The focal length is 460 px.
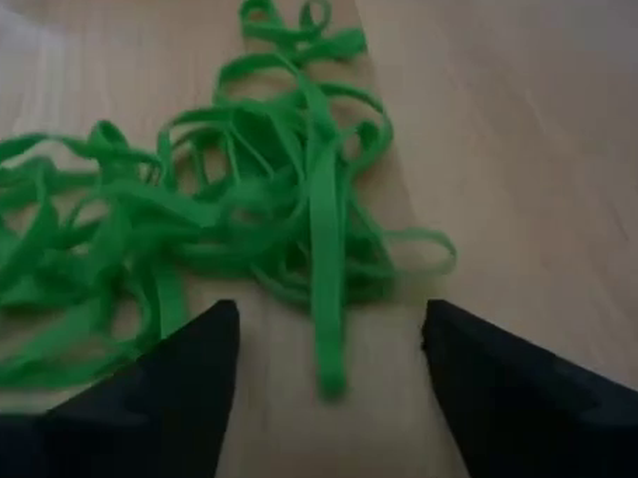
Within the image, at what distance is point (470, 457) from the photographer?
0.09 m

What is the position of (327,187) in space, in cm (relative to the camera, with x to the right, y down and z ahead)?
(0.2, -1.2, 10.8)

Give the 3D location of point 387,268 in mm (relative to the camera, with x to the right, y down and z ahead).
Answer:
(17, 7, 114)

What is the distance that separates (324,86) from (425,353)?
0.285 feet

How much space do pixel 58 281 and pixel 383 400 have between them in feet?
0.27

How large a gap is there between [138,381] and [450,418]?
63 millimetres

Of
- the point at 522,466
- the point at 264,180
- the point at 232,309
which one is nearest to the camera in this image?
the point at 522,466

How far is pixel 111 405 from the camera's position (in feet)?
0.19

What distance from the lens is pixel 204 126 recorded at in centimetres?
13.5

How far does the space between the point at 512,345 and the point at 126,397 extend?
2.52 inches

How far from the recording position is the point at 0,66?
0.17 metres

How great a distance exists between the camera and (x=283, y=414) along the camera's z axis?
0.10 meters

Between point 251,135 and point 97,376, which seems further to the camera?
point 251,135

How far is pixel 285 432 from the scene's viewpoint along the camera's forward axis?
100 millimetres

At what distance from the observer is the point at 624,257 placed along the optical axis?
0.12 metres

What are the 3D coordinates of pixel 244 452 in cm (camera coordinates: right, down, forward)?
(-1.6, 4.7, 9.9)

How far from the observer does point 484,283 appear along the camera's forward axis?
0.11m

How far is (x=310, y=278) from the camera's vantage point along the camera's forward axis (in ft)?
0.36

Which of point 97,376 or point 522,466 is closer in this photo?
point 522,466

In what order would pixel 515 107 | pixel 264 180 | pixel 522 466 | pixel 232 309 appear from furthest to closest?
pixel 515 107, pixel 264 180, pixel 232 309, pixel 522 466

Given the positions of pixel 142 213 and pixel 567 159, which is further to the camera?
pixel 567 159

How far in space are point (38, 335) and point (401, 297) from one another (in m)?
0.09

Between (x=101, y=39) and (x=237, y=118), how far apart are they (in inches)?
3.38
